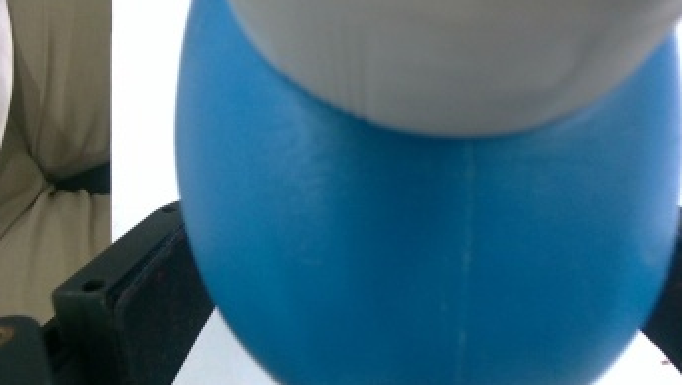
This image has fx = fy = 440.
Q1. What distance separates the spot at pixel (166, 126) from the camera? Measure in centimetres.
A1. around 23.1 cm

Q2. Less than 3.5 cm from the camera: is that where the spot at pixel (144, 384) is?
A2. no

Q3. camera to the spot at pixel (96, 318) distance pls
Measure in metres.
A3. around 0.063 m

